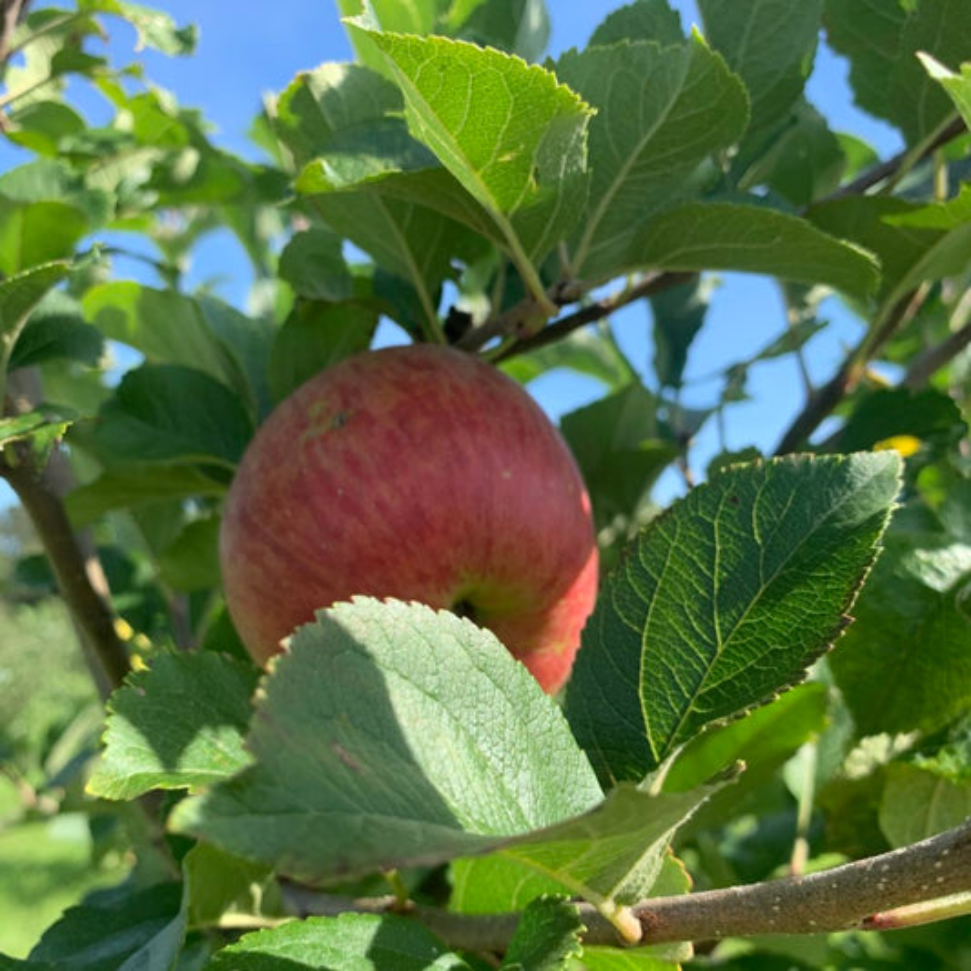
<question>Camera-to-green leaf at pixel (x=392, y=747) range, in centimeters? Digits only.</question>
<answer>23.9</answer>
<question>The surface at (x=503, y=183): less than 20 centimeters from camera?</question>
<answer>No.</answer>
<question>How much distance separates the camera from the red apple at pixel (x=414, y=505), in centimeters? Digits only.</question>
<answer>32.5</answer>
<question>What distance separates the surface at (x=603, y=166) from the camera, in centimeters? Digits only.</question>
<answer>33.9</answer>
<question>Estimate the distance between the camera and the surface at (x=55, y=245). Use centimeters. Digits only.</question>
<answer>37.1</answer>
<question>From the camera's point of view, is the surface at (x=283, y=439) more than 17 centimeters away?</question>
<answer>Yes.</answer>
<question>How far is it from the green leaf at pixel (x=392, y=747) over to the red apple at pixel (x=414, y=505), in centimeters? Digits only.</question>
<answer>9.2</answer>
